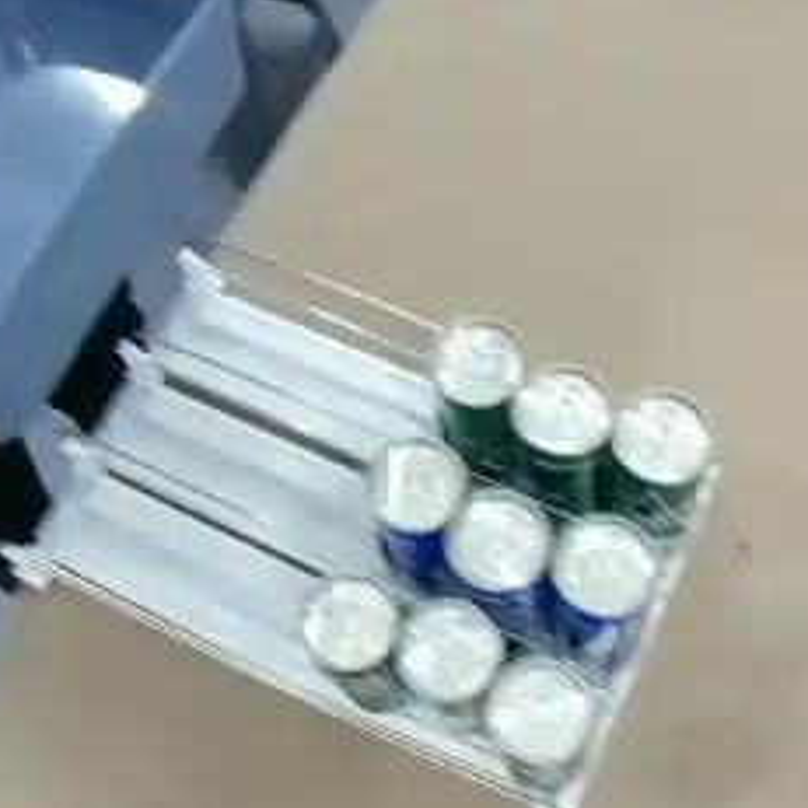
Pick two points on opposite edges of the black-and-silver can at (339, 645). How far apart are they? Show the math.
Physical size ≈ 4.7 cm
Endpoints: (306, 647), (397, 643)
Size in pixels = √((397 − 306)² + (647 − 643)²) = 91 px
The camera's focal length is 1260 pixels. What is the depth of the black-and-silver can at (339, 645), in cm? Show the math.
Distance = focal length × physical size / size in pixels = 1260 × 4.7 / 91 = 65.1 cm
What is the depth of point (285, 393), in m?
0.80
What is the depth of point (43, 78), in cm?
66.2
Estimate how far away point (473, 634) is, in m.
0.62
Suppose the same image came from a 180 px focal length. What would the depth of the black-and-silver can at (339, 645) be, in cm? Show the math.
Distance = focal length × physical size / size in pixels = 180 × 4.7 / 91 = 9.3 cm
